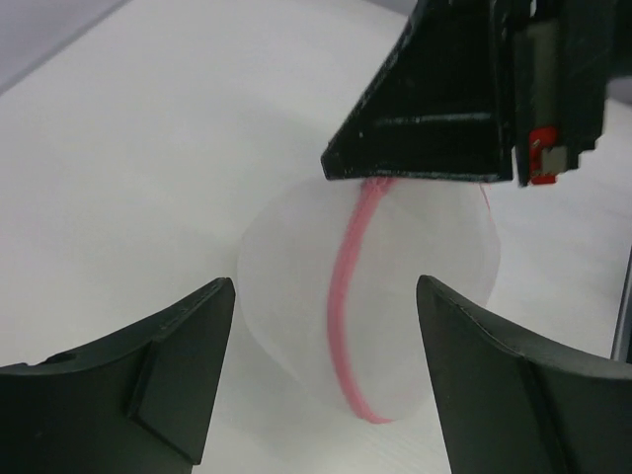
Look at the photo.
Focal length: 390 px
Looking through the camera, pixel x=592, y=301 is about 0.375 metres away.
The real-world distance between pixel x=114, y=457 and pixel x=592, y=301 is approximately 0.430 metres.
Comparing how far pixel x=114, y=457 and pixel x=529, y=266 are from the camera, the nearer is pixel x=114, y=457.
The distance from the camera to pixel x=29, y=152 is 0.409 metres.
